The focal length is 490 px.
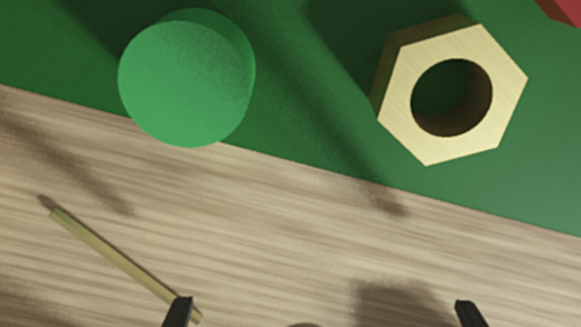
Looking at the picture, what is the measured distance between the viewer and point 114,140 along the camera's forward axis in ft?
0.555

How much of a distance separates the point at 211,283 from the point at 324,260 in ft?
0.152

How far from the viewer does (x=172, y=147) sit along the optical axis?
0.558ft

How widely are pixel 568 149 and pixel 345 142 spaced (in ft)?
0.261

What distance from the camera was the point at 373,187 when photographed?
0.177 metres

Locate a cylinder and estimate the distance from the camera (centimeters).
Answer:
(188, 77), 13.5 centimeters

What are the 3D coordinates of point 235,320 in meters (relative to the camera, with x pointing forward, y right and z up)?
(0.205, -0.023, -0.066)

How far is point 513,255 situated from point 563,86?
69mm

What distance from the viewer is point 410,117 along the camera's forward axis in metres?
0.144

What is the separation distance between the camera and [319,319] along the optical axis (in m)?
0.204

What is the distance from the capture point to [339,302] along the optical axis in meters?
0.201

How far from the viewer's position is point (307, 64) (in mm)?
158

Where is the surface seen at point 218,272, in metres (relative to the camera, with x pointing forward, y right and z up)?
(0.194, -0.028, -0.043)

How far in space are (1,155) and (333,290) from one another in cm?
13.3

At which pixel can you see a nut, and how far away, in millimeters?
[474, 108], 152 millimeters

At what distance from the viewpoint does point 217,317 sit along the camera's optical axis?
0.204 metres
